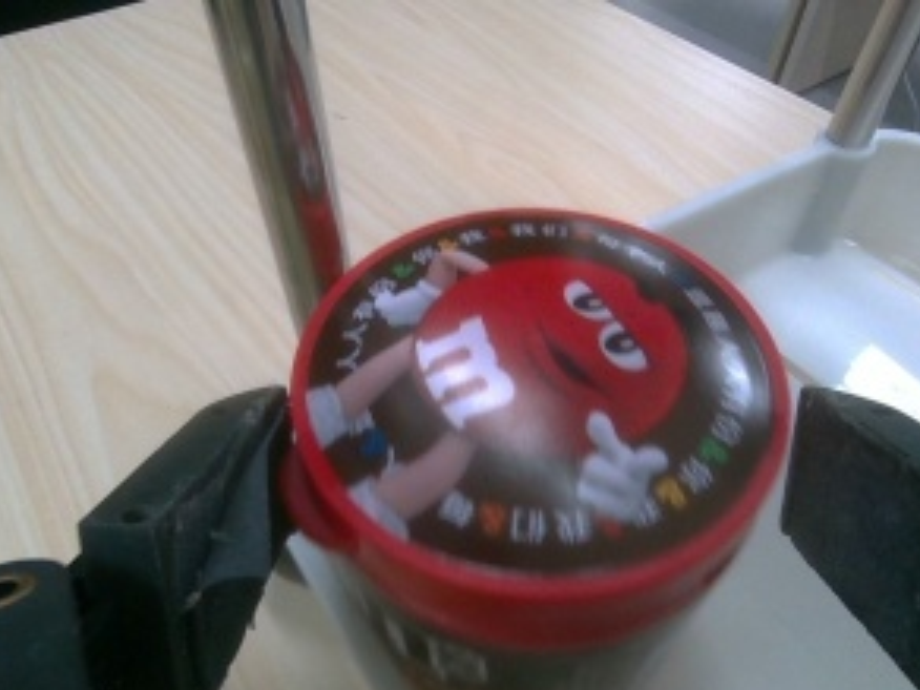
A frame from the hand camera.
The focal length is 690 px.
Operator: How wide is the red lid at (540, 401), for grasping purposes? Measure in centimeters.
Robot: Approx. 5.8 cm.
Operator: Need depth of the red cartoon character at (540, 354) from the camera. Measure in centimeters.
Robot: Approx. 8.6 cm.
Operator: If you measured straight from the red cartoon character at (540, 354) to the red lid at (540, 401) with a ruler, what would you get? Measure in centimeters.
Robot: Approx. 0.7 cm.
